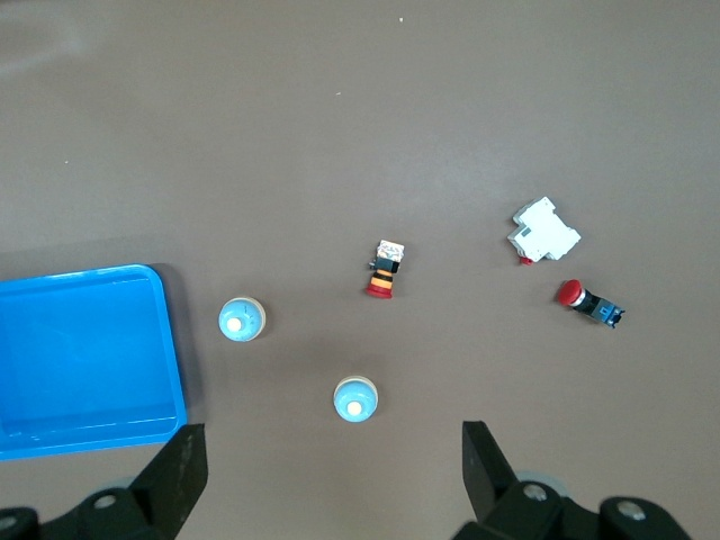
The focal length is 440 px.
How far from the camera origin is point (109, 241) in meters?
0.631

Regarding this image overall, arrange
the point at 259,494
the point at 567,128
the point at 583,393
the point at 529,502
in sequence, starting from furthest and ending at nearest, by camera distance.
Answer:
1. the point at 259,494
2. the point at 583,393
3. the point at 567,128
4. the point at 529,502

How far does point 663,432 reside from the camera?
62.1cm

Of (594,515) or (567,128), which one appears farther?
(567,128)

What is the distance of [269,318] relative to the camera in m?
0.633

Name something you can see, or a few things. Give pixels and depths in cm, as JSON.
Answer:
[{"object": "tray", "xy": [90, 360], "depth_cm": 64.8}]

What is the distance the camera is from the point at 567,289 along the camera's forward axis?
590 millimetres

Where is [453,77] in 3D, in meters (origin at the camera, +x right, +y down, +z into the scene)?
(0.123, -0.261, 0.581)

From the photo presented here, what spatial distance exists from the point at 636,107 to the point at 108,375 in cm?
83.8

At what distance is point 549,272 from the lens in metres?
0.604

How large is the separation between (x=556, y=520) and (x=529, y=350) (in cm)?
56.0

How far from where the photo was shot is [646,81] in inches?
22.39

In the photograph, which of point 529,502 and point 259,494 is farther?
point 259,494

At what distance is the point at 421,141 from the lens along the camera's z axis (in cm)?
59.3

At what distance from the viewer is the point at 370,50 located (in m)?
0.583

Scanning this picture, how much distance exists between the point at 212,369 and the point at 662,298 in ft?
2.136

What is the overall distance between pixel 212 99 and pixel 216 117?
2.5cm

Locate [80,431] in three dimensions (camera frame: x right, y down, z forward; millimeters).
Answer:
(-425, 241, 650)
